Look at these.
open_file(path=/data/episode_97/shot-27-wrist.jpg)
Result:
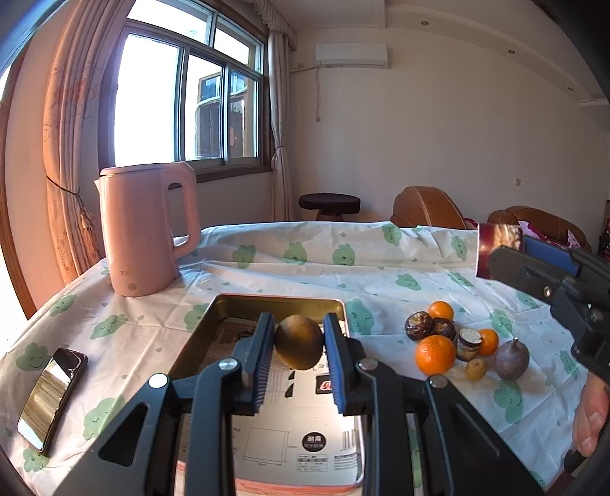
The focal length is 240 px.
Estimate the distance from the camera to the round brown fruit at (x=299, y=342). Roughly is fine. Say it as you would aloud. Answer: One hundred eight millimetres
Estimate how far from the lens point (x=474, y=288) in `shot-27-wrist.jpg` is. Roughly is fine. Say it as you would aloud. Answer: Three hundred forty-four millimetres
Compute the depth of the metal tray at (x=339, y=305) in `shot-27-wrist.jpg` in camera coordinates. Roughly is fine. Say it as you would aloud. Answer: Two hundred fifty-three millimetres
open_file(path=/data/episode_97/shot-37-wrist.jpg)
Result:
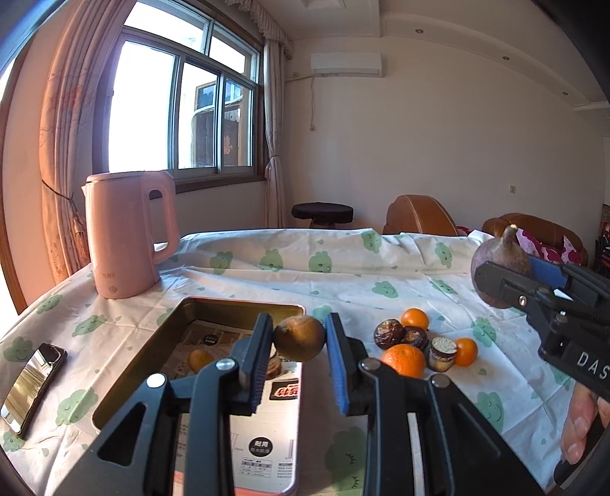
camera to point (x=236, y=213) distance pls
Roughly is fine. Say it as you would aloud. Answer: One thousand nine hundred twenty-four millimetres
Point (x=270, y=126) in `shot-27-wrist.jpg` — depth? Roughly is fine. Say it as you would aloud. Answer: Two thousand one hundred millimetres
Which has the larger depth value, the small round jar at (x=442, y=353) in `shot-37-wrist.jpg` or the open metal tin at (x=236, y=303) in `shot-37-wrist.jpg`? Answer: The open metal tin
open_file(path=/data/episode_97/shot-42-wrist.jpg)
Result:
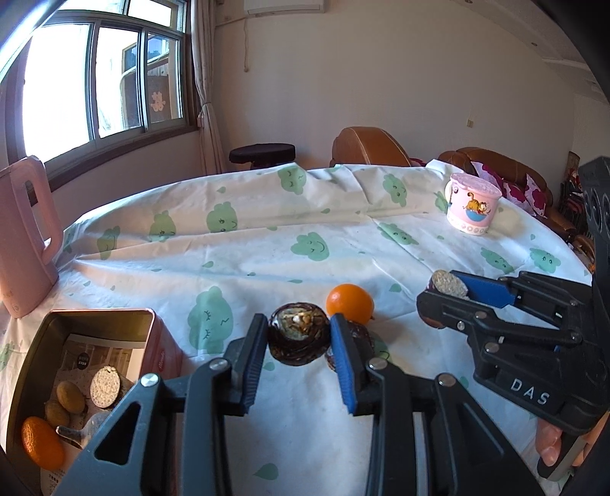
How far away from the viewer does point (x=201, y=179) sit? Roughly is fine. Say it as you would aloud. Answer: Three hundred thirty-two millimetres
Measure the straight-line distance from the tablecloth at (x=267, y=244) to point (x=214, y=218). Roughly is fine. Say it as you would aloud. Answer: Ninety-one millimetres
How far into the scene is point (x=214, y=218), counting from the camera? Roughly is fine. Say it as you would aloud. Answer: Three hundred eight millimetres
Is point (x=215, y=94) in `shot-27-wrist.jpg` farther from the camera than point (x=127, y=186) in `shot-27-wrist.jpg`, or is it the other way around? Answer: Point (x=215, y=94) in `shot-27-wrist.jpg`
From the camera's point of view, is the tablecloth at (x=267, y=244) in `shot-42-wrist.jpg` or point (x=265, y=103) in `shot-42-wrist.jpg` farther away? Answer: Point (x=265, y=103) in `shot-42-wrist.jpg`
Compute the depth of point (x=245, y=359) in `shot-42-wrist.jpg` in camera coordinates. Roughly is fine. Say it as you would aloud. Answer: Eighty millimetres
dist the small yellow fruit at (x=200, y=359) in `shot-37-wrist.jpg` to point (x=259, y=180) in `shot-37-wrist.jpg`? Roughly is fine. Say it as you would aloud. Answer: Two thousand two hundred fifty-three millimetres
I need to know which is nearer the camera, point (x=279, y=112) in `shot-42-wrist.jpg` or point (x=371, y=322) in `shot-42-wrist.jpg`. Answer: Point (x=371, y=322) in `shot-42-wrist.jpg`
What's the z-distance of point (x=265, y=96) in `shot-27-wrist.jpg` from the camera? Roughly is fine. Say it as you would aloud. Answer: One thousand nine hundred forty-eight millimetres
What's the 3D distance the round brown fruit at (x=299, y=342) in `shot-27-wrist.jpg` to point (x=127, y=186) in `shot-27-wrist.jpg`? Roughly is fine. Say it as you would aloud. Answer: Three hundred thirty-nine millimetres
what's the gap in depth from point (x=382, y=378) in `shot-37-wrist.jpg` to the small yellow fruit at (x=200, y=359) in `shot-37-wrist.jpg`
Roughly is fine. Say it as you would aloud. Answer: One hundred twenty-seven millimetres
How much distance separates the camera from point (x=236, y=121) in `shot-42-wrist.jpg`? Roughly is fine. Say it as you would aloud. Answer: Two thousand fifty-one millimetres
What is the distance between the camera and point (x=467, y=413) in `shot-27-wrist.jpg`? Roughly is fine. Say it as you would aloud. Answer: Forty-five millimetres
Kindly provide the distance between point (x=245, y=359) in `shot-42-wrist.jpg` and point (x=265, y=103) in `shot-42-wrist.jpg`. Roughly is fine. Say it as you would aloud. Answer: Two thousand four hundred ninety-one millimetres
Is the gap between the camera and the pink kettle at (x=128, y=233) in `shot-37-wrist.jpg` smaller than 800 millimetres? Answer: Yes
